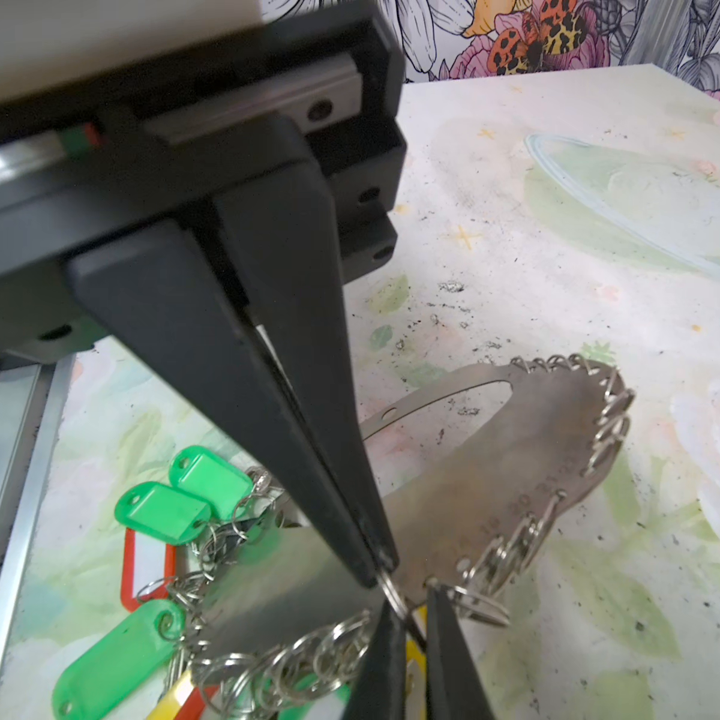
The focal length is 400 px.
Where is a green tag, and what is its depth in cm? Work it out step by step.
Pixel: (116, 666)
Opposite edges: (99, 640), (138, 686)
Size in pixels = √((138 − 99)² + (686 − 640)²) = 60 px
Physical size ≈ 2.3 cm
Distance = focal length × physical size ÷ size in pixels = 400 × 2.3 ÷ 60 = 15.3 cm
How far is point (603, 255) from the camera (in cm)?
32.4
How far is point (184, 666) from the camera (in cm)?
15.5
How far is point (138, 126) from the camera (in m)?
0.070
